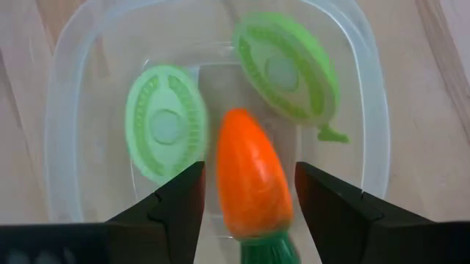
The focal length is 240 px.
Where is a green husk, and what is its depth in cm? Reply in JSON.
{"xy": [269, 249], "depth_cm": 10.5}
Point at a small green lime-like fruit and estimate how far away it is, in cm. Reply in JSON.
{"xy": [165, 108], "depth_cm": 14.3}
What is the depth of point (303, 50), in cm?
12.2
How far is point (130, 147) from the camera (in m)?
0.150
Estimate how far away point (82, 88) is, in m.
0.188
